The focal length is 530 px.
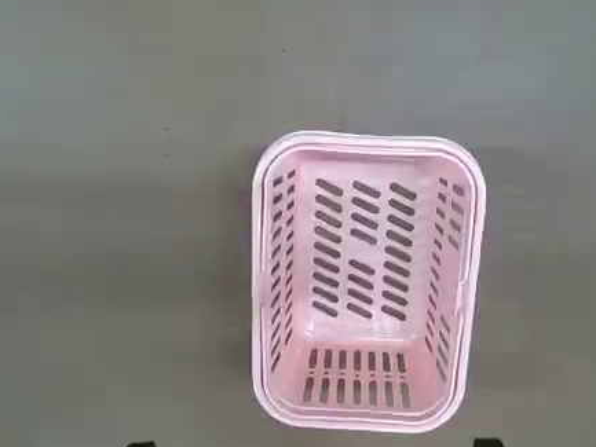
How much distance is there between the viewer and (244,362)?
0.66 meters

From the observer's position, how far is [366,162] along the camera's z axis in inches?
23.49

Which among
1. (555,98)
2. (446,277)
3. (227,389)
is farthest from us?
(227,389)

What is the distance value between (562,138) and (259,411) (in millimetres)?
489

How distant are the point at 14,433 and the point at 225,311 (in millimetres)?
337

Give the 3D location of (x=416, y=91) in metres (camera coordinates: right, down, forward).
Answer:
(0.129, -0.143, 0.576)

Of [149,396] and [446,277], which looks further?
[149,396]

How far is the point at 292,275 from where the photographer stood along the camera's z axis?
60.3 centimetres

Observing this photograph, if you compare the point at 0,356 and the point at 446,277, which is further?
the point at 0,356

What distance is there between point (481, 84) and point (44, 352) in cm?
61.3

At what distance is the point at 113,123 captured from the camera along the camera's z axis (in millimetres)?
621

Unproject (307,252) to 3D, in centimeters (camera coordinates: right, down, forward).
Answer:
(1.2, 3.4, 62.5)

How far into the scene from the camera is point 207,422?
0.69 metres

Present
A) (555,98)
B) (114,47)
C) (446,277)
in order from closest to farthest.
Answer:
(446,277)
(555,98)
(114,47)

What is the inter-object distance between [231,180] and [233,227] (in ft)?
0.18

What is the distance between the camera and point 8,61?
24.42 inches

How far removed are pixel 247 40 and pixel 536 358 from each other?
19.63 inches

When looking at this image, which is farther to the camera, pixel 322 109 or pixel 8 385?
pixel 8 385

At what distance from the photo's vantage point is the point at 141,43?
1.969 feet

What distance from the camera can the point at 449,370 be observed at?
487 mm

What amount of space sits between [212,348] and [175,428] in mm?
126

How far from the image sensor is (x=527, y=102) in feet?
1.85

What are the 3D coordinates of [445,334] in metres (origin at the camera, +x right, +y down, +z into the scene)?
(0.146, 0.111, 0.513)
